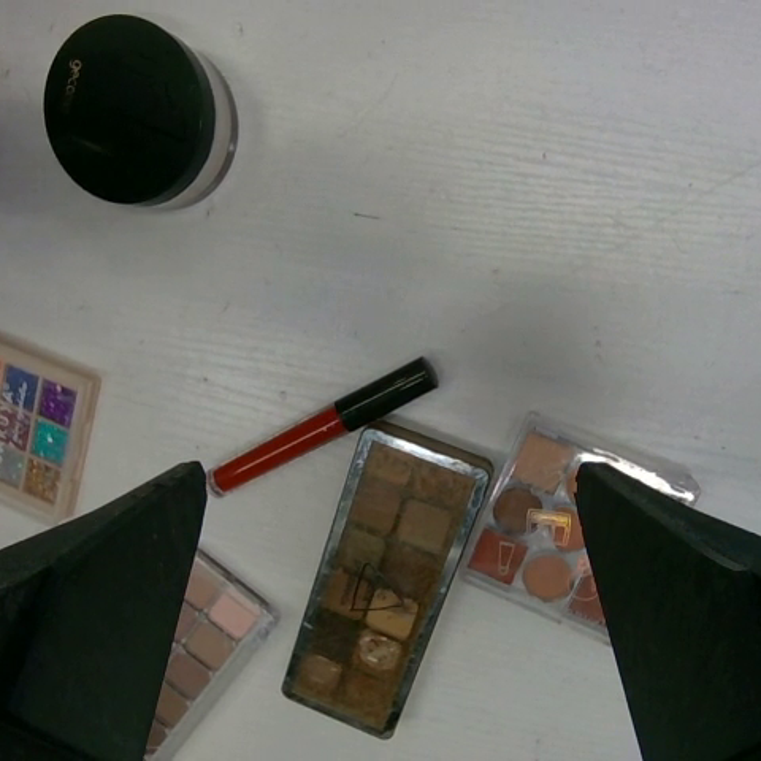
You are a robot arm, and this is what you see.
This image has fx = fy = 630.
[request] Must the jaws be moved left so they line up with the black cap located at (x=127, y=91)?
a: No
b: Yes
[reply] b
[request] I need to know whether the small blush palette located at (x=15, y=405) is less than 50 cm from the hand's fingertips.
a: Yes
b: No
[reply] a
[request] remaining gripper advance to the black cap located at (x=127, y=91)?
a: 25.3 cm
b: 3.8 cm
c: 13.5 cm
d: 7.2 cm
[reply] c
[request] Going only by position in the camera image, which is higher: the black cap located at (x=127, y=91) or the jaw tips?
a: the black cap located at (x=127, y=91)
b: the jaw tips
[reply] a
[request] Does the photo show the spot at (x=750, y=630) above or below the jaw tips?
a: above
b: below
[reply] b
